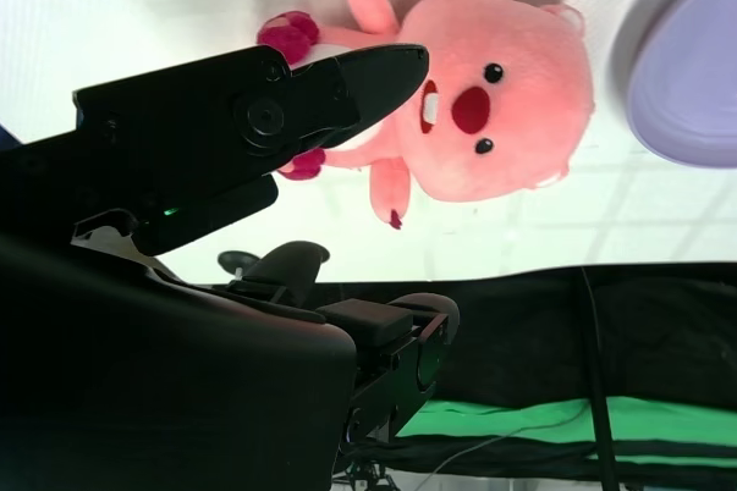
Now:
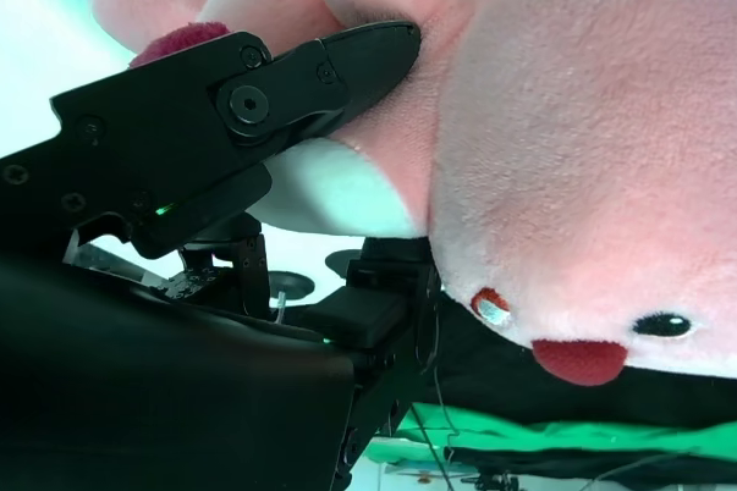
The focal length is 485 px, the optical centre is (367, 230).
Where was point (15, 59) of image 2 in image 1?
hidden
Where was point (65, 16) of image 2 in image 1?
hidden
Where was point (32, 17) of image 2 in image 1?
hidden
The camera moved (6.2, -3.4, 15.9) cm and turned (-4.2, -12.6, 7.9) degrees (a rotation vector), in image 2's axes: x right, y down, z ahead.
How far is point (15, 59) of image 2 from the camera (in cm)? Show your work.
In image 1: hidden, so can't triangulate
Depth by eye ≈ 20.0 cm
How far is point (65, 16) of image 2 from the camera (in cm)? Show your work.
In image 1: hidden, so can't triangulate
Depth by eye ≈ 17.9 cm
